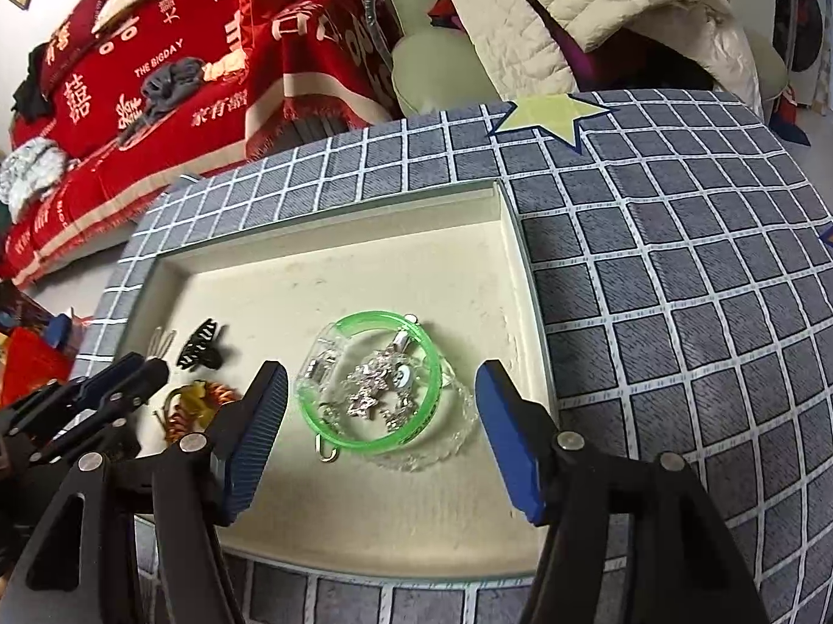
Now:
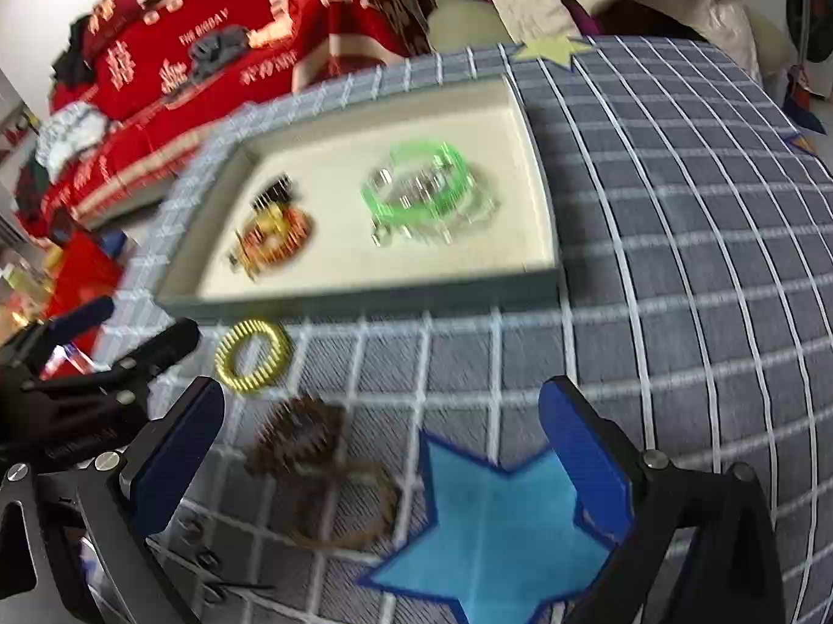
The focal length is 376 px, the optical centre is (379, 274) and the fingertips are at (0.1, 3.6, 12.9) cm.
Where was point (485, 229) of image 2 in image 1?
[464, 453]
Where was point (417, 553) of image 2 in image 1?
out of view
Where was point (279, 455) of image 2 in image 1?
out of view
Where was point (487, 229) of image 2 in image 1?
[466, 453]
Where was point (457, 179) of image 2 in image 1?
[428, 382]
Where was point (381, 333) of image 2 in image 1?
[333, 577]
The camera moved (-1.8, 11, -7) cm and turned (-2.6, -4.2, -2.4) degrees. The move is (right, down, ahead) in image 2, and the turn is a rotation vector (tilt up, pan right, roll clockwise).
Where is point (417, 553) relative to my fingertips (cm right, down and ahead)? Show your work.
Same point in image 1: out of view, so can't triangulate
Depth ≈ 14.0 cm
Right of the camera ≈ 1.8 cm
Down from the camera ≈ 13.1 cm
Offset = (right, down, depth) − fingertips = (1.8, 13.1, 14.0) − (0.1, 3.6, 12.9) = (1.7, 9.5, 1.1) cm
Would the fingertips close on that exact spot? no
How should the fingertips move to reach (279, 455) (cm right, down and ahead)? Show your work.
Same point in image 1: out of view, so can't triangulate
Depth ≈ 18.6 cm
Right of the camera ≈ -5.6 cm
Down from the camera ≈ 10.1 cm
Offset = (right, down, depth) − fingertips = (-5.6, 10.1, 18.6) − (0.1, 3.6, 12.9) = (-5.7, 6.5, 5.7) cm
Would the fingertips close on that exact spot? no
